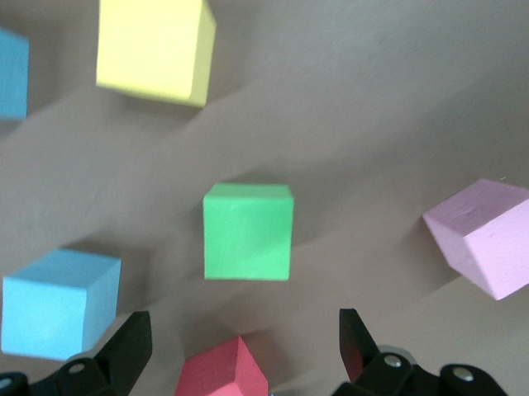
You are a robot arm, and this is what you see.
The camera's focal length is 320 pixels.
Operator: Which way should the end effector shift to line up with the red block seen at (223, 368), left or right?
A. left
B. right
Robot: A. left
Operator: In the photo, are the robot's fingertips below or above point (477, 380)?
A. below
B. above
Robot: B. above
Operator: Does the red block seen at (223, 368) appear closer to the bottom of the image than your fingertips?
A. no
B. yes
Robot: B. yes
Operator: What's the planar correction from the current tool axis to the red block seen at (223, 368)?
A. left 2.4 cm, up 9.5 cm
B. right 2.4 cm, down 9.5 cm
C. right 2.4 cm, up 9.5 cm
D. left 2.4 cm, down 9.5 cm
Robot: D. left 2.4 cm, down 9.5 cm
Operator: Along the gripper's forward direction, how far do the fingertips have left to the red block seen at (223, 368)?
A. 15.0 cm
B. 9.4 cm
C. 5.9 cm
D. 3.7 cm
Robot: B. 9.4 cm
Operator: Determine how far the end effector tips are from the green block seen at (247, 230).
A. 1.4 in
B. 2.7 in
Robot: B. 2.7 in
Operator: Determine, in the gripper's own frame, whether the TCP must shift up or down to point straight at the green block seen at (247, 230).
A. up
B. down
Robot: A. up
